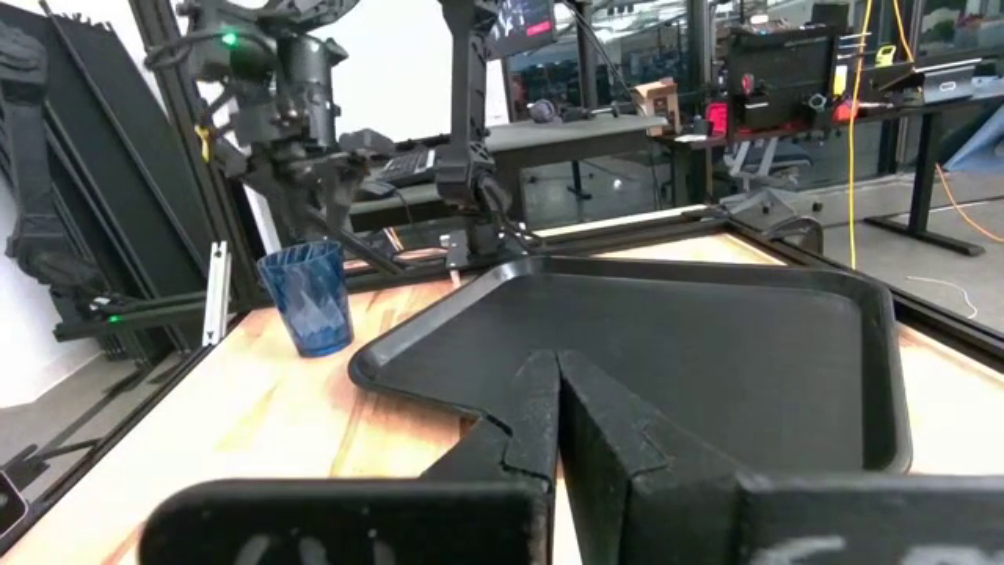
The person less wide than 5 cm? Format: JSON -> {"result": null}
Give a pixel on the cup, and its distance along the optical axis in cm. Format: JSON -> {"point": [314, 298], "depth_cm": 54.6}
